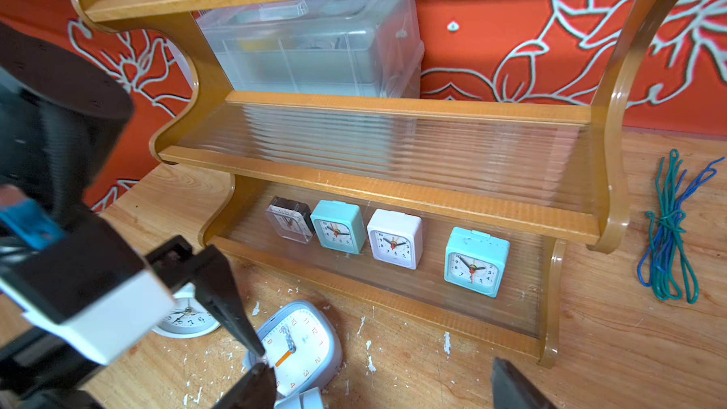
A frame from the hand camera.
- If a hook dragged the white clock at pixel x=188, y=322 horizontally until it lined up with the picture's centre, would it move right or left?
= right
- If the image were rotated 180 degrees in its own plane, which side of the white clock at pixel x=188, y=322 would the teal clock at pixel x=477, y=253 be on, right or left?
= left
